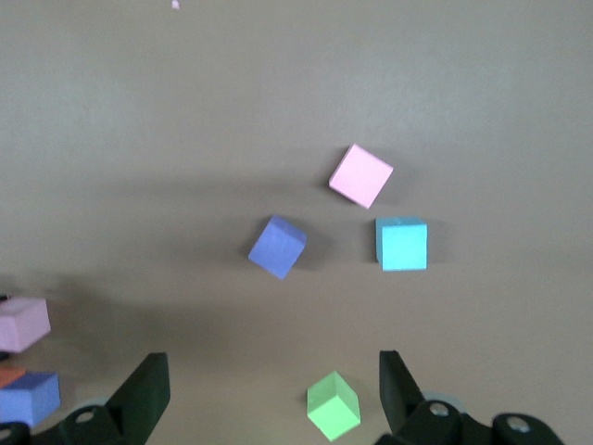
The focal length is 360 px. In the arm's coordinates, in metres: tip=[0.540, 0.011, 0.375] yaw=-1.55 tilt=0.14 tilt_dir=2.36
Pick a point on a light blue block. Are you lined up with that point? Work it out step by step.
Light blue block: at (279, 247)
Spot straight below the gripper: (314, 210)
Offset right in the image ≈ -0.045 m
Offset up in the image ≈ -0.042 m
Image right, in the arm's axes = (cos(yaw), sin(yaw)) = (cos(-1.55), sin(-1.55)) = (0.021, -1.000)
Image up, in the arm's axes = (-sin(yaw), cos(yaw)) = (1.000, 0.021)
Move = offset right * image right + offset up * image up = -0.045 * (0.021, -1.000) + (-0.042) * (1.000, 0.021) = (-0.043, 0.044) m
New position = tip + move = (0.540, 0.011) + (-0.043, 0.044) = (0.497, 0.055) m
Distance to move = sqrt((-0.043)^2 + 0.044^2) = 0.062 m
Lined up (within 0.02 m)? 0.062 >= 0.02, so no
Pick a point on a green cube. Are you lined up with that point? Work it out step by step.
Green cube: at (332, 402)
Spot straight below the gripper: (314, 210)
Offset right in the image ≈ 0.028 m
Offset up in the image ≈ -0.286 m
Image right, in the arm's axes = (cos(yaw), sin(yaw)) = (cos(-1.55), sin(-1.55)) = (0.021, -1.000)
Image up, in the arm's axes = (-sin(yaw), cos(yaw)) = (1.000, 0.021)
Move = offset right * image right + offset up * image up = 0.028 * (0.021, -1.000) + (-0.286) * (1.000, 0.021) = (-0.285, -0.034) m
New position = tip + move = (0.540, 0.011) + (-0.285, -0.034) = (0.255, -0.023) m
Distance to move = sqrt((-0.285)^2 + (-0.034)^2) = 0.287 m
Lined up (within 0.02 m)? 0.287 >= 0.02, so no
